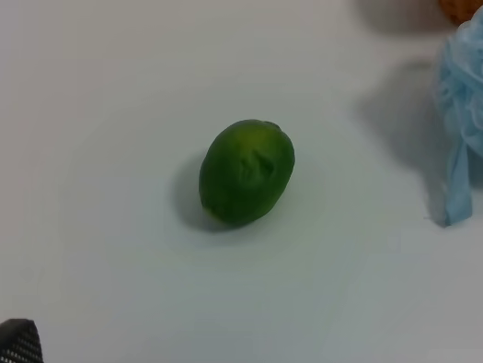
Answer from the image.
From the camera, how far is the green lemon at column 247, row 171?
29.2 cm
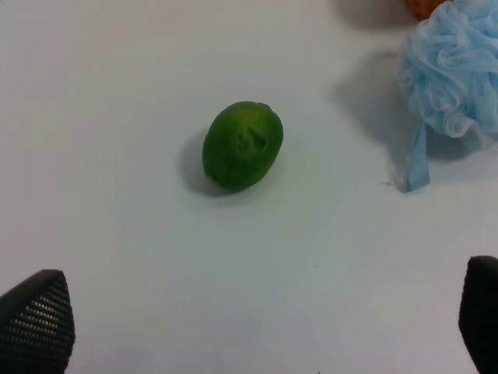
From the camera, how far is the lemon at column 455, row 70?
28.8 cm
